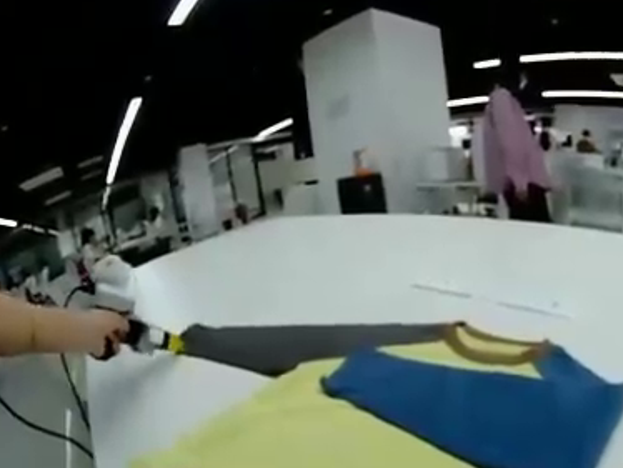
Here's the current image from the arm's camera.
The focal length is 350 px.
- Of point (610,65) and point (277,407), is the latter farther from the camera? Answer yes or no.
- no
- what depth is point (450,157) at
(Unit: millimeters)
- 2612 mm
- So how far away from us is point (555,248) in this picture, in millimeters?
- 636 mm
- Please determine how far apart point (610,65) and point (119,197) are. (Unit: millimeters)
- 7401 mm
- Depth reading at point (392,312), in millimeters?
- 515 mm
